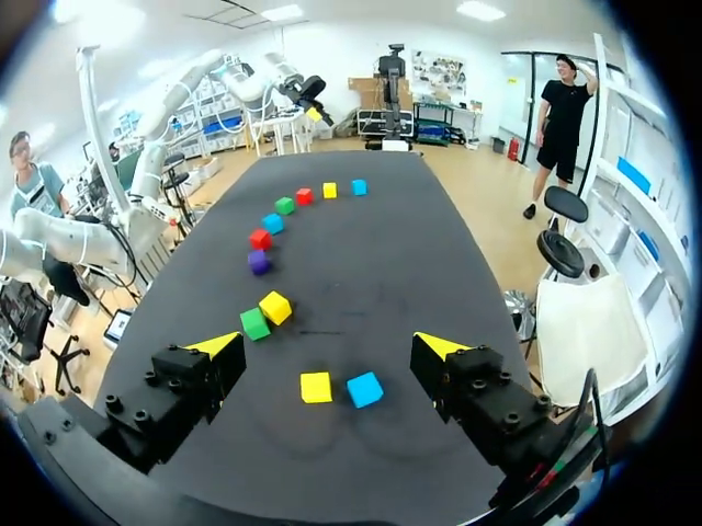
does the point at (404, 400) sit further than 10 cm away from the lens yep
How far are the point at (404, 400) and the point at (263, 99) from each other (cm)? Leave out the unit. 82.7
Distance between the point at (442, 344) and the point at (267, 406) please
Measure in cm. Leave out the unit. 23.7
How much is the distance from the point at (483, 196) to the point at (304, 231) (cm)? Leave out the unit. 241.4
What's the camera's distance to the point at (442, 344) (cm)? Leave out the unit. 8.5
is the point at (267, 406) more distant from the lens than the point at (263, 99) nope
